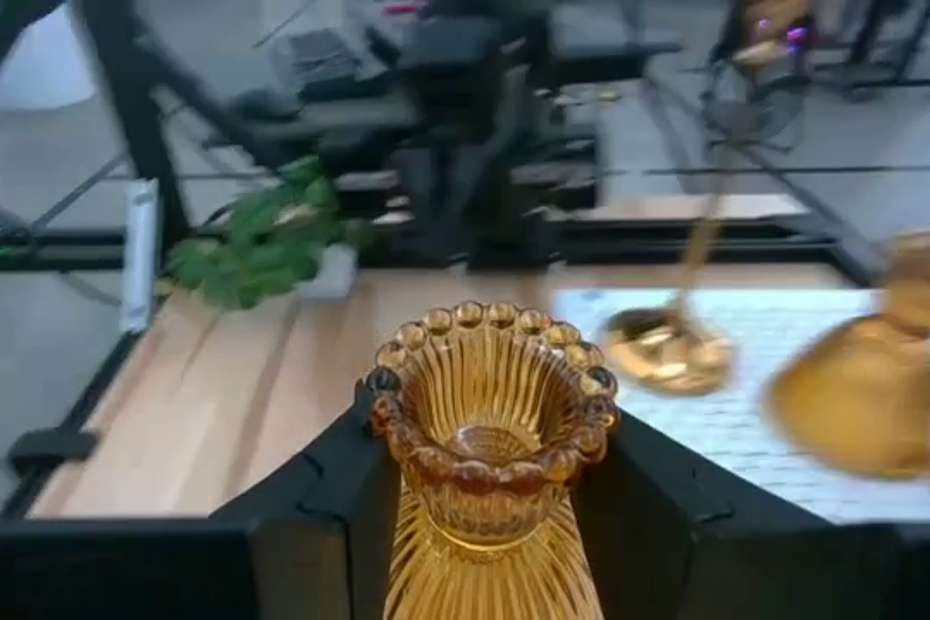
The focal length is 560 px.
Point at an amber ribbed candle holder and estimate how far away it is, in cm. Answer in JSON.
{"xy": [495, 414], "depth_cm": 10.4}
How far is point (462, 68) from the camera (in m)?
0.299
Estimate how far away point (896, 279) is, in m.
0.212
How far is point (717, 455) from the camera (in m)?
0.238
